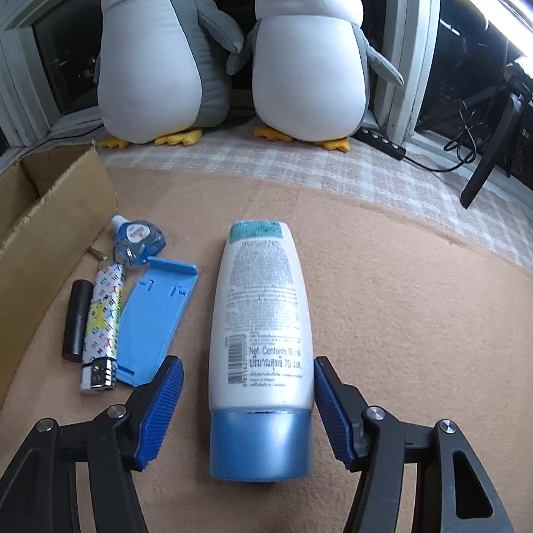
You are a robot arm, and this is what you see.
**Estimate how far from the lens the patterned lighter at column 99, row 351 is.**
Somewhere near 12.0 centimeters.

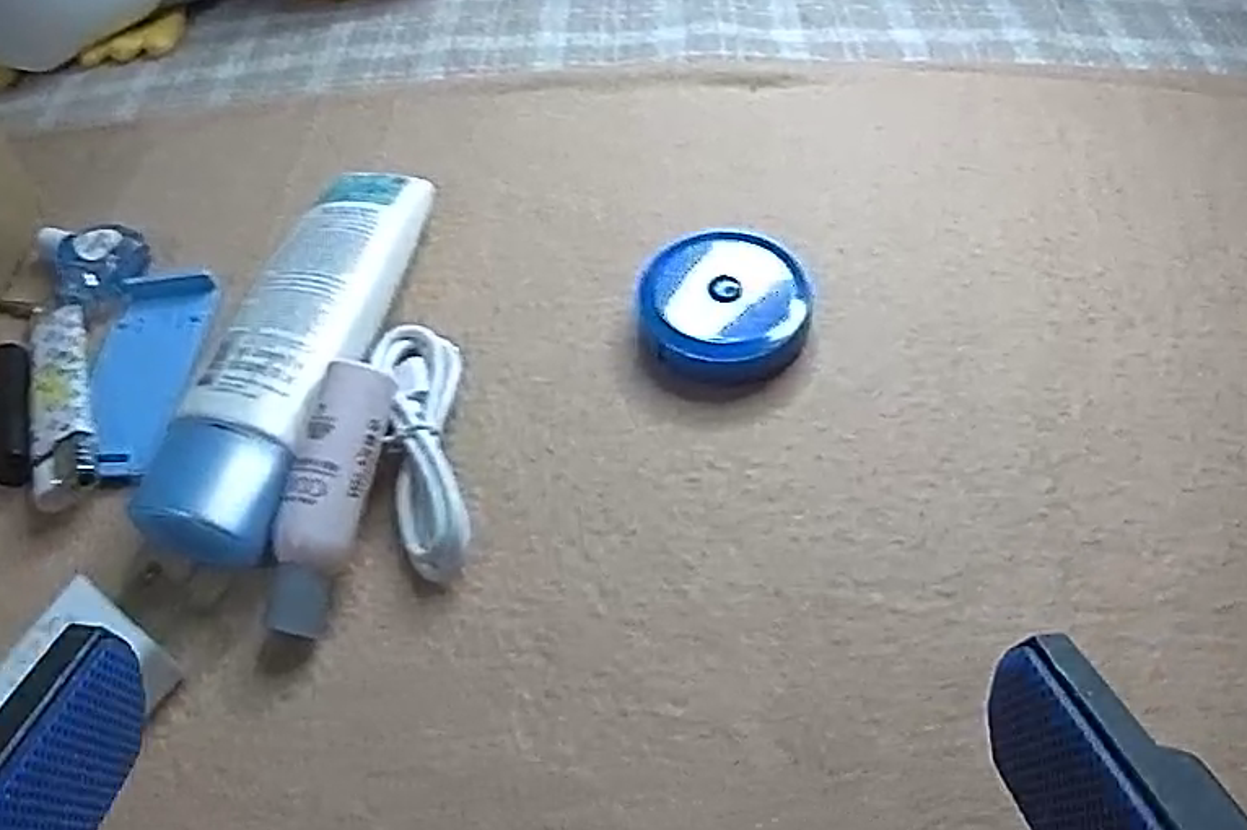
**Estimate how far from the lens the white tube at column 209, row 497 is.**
Somewhere near 24.2 centimeters.

